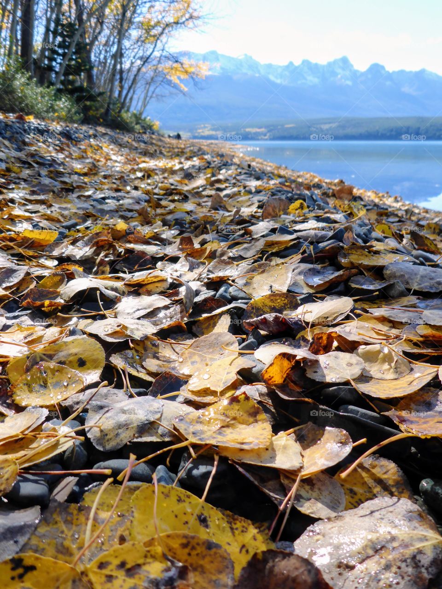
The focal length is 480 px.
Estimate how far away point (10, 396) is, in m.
0.244
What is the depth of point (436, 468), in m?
0.203
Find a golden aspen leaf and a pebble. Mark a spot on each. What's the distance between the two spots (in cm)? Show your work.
Golden aspen leaf: pixel (194, 522), depth ~ 17.6 cm
Pebble: pixel (122, 465), depth ~ 20.1 cm
Offset across the image ~ 3.4 cm
Depth offset = 20.1 - 17.6 = 2.5 cm
Distance = sqrt(offset across the image**2 + depth offset**2) = sqrt(3.4**2 + 2.5**2) = 4.2 cm
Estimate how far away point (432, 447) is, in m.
0.204
